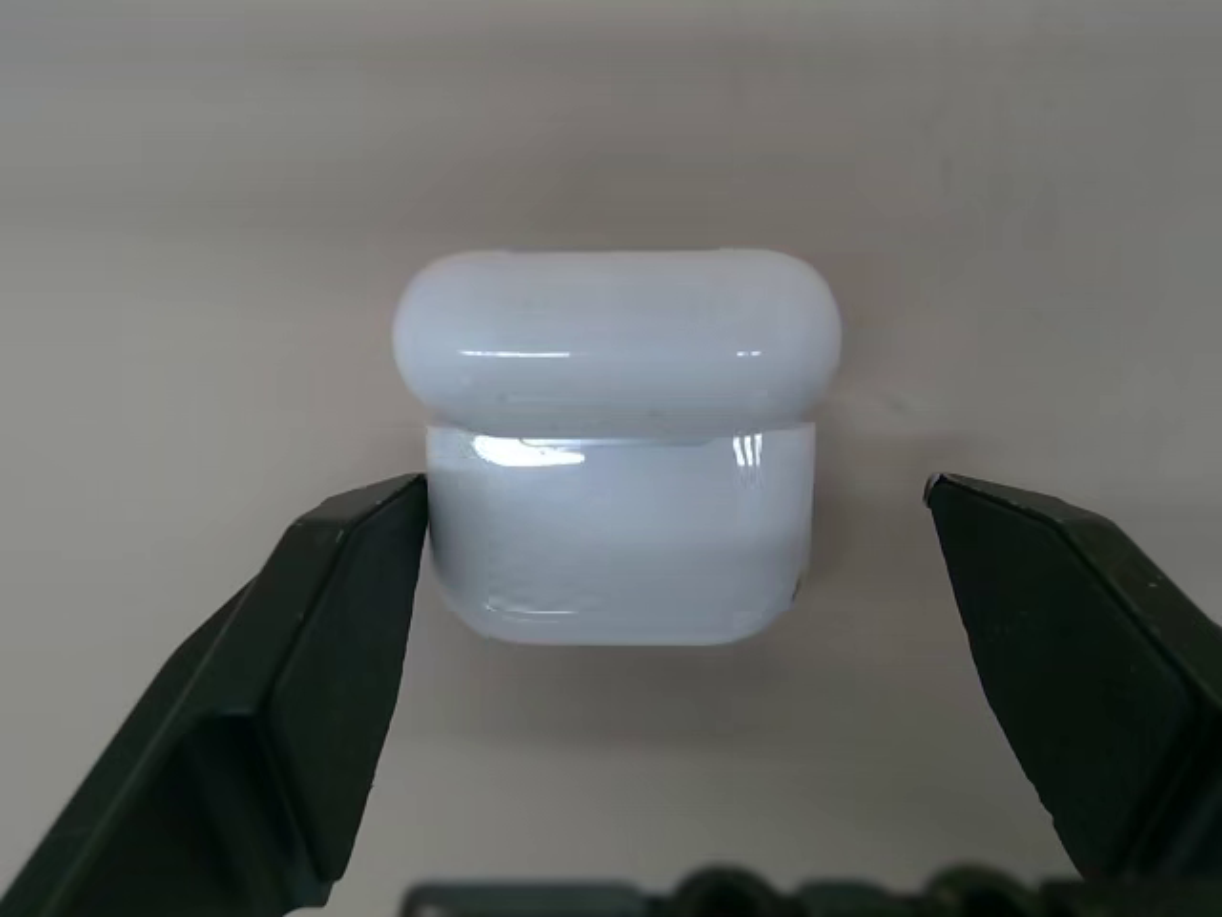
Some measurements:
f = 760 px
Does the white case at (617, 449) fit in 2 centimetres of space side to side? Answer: no
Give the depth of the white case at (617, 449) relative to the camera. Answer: 8.8 centimetres
